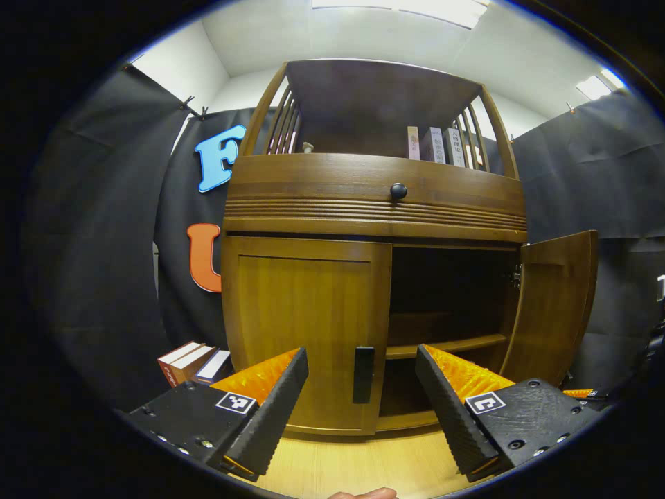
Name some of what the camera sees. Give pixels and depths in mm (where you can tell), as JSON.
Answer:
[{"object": "wooden shoe cabinet", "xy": [370, 208], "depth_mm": 313}, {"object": "black handle", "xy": [363, 375], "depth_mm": 314}, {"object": "shelf", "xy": [447, 344], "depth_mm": 336}, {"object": "round black knob", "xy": [398, 190], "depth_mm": 298}, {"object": "light wooden floor", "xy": [364, 465]}]

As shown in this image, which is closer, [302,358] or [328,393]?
[302,358]

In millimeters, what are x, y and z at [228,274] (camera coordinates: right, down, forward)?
(-163, 43, 317)

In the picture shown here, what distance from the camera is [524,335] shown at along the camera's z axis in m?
0.27

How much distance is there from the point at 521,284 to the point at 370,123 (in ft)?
2.36

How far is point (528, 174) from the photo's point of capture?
764 mm

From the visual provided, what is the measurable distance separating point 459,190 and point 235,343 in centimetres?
47.8

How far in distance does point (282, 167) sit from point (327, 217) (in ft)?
0.39

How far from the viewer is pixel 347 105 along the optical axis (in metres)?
0.57

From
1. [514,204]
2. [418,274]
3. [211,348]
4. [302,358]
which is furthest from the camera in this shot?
[418,274]

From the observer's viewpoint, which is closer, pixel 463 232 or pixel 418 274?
pixel 463 232

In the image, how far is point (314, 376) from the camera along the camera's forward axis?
32.6cm

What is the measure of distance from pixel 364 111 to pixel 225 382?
0.80 meters

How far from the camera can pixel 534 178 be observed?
0.73 m

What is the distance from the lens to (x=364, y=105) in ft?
1.86

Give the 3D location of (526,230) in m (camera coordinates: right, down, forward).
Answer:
(0.354, -0.043, 0.293)

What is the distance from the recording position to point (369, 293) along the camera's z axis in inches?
12.57

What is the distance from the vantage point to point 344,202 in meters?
0.32
